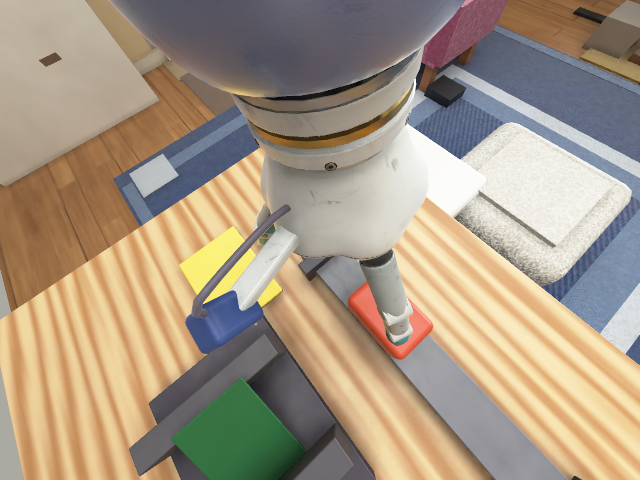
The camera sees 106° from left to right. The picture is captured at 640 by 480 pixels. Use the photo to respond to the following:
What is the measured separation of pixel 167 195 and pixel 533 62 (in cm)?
257.1

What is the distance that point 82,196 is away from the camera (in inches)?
59.83

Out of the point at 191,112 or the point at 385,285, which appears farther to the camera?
the point at 191,112

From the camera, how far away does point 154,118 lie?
1.752 metres

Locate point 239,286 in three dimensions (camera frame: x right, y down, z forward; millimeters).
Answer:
(-35, 20, 105)

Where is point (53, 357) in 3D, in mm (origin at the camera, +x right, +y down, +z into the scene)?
(-408, 180, 367)

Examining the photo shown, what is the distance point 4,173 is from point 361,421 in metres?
2.528

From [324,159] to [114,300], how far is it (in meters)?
0.484

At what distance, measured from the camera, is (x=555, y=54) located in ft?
5.423

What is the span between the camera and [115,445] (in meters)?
0.317

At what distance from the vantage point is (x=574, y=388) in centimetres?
30.4

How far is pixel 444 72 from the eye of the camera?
1664 millimetres

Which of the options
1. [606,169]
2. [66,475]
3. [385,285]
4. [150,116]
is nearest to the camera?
[385,285]

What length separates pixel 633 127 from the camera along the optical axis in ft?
4.519

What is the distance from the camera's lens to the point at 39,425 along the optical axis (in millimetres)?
333

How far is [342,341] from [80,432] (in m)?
0.377

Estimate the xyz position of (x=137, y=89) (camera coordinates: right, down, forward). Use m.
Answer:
(-1.289, -1.063, 1.694)

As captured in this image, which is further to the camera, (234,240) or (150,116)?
(150,116)

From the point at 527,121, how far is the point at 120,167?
2.582 m

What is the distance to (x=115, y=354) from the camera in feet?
1.188

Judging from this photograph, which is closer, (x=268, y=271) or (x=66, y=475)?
(x=268, y=271)

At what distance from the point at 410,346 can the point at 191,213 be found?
0.422m

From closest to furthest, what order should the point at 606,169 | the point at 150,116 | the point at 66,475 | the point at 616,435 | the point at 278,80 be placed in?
the point at 278,80, the point at 616,435, the point at 66,475, the point at 606,169, the point at 150,116
